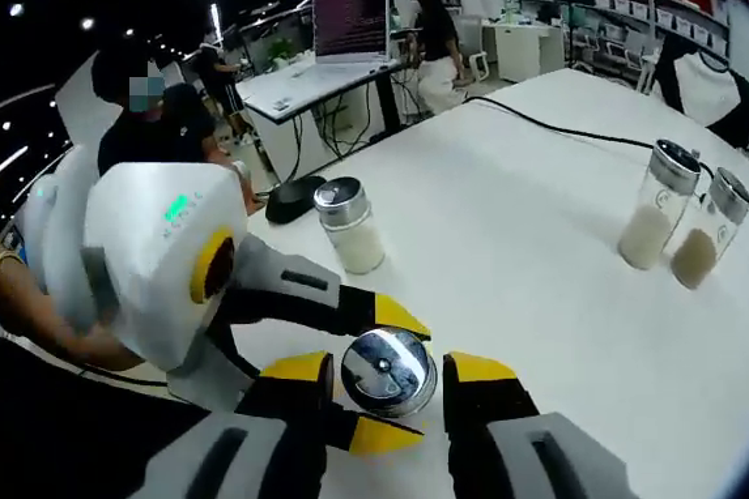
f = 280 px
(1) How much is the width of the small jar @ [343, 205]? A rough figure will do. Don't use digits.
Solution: Forty-two millimetres.
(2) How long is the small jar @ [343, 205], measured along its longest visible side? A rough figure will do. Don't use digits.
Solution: Ninety-four millimetres.
